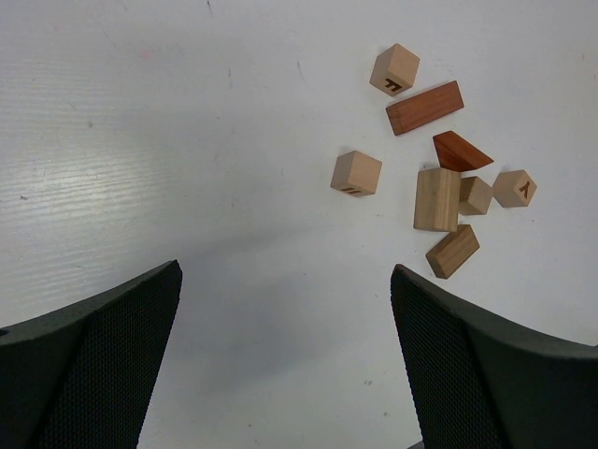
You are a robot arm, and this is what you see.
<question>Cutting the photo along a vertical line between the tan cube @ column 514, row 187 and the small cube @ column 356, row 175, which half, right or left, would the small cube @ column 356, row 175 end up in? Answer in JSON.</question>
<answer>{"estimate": "left"}</answer>
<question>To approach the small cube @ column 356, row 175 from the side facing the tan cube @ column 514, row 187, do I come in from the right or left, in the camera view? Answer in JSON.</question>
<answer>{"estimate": "right"}</answer>
